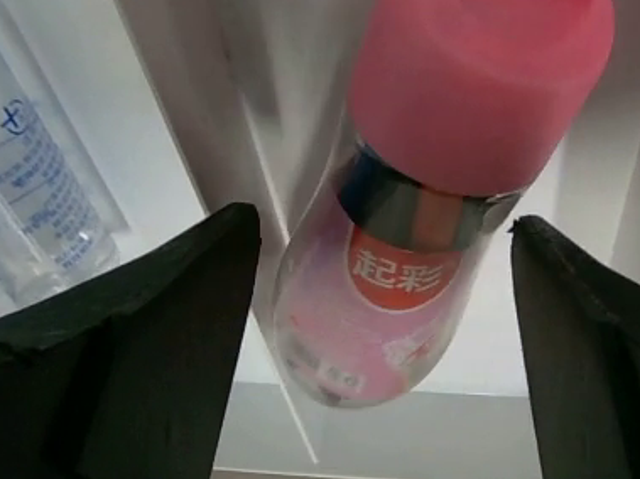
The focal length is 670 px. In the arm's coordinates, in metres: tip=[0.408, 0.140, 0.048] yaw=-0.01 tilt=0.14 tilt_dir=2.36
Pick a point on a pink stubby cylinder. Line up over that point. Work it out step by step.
Pink stubby cylinder: at (482, 59)
Going straight down, the gripper lands at: (381, 223)
Gap right in the image ≈ 0.018 m
Gap up in the image ≈ 0.056 m
Image right, in the arm's axes = (cos(yaw), sin(yaw)) = (cos(-0.01), sin(-0.01)) = (1.000, -0.010)
Image up, in the arm's axes = (-sin(yaw), cos(yaw)) = (0.010, 1.000)
Move = gap right × image right + gap up × image up = 0.018 × (1.000, -0.010) + 0.056 × (0.010, 1.000) = (0.019, 0.056) m
New position = tip + move = (0.408, 0.140) + (0.019, 0.056) = (0.427, 0.196) m
Length of the move = √(0.019² + 0.056²) = 0.059 m
Lined up before moving (within 0.02 m)? 0.059 ≥ 0.02, so no
